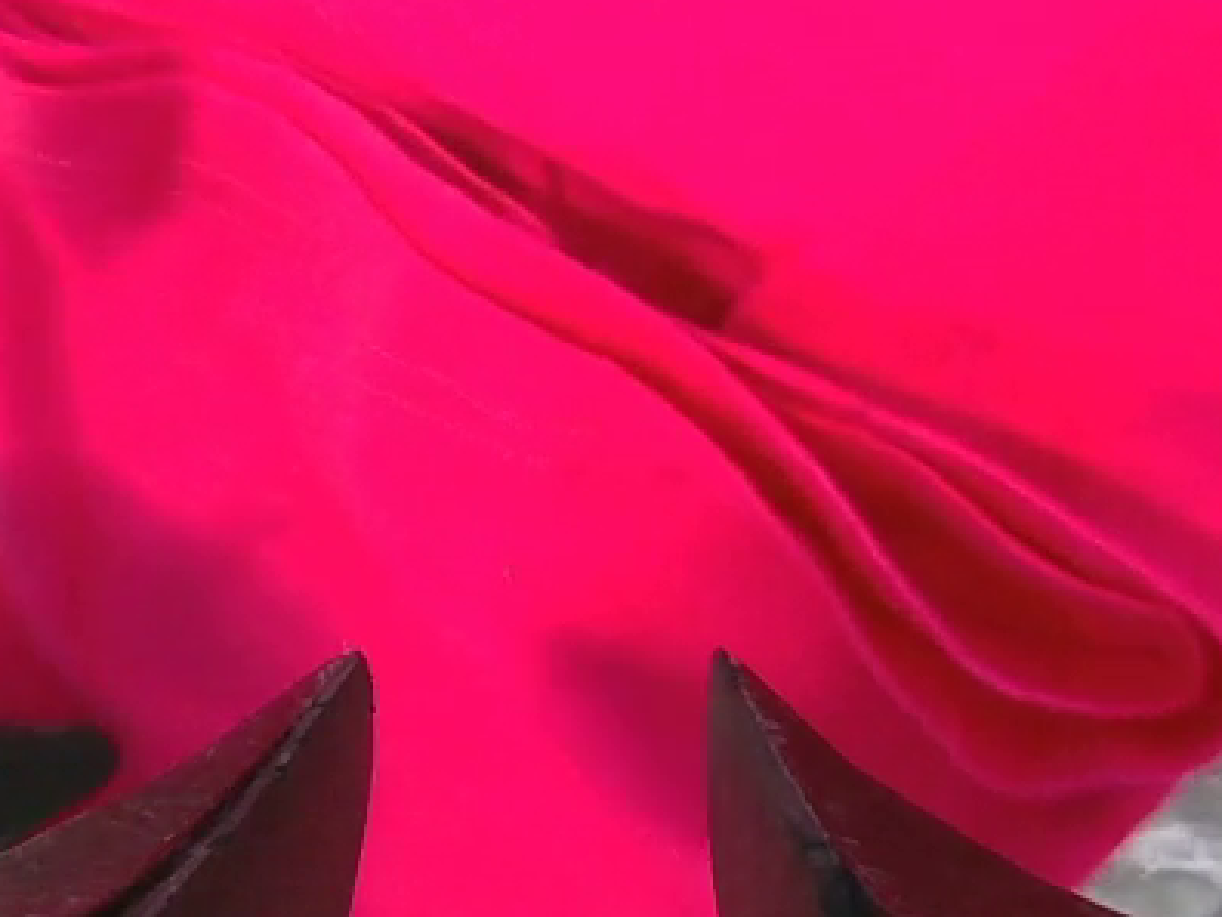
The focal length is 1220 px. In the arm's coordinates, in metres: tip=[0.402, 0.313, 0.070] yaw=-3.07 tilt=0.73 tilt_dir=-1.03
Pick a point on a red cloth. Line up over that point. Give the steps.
Red cloth: pixel (918, 254)
Going straight down, the gripper lands at: (651, 590)
Error right in the image ≈ 0.037 m
Error up in the image ≈ 0.051 m
Image right, in the arm's axes = (cos(yaw), sin(yaw)) = (cos(-3.07), sin(-3.07)) = (-0.997, -0.072)
Image up, in the arm's axes = (-sin(yaw), cos(yaw)) = (0.072, -0.997)
Move = error right * image right + error up * image up = 0.037 * (-0.997, -0.072) + 0.051 * (0.072, -0.997) = (-0.033, -0.054) m
Goal = tip + move = (0.402, 0.313) + (-0.033, -0.054) = (0.369, 0.259) m
Distance to move = sqrt((-0.033)^2 + (-0.054)^2) = 0.063 m
Lined up before moving (within 0.02 m)? 0.063 >= 0.02, so no
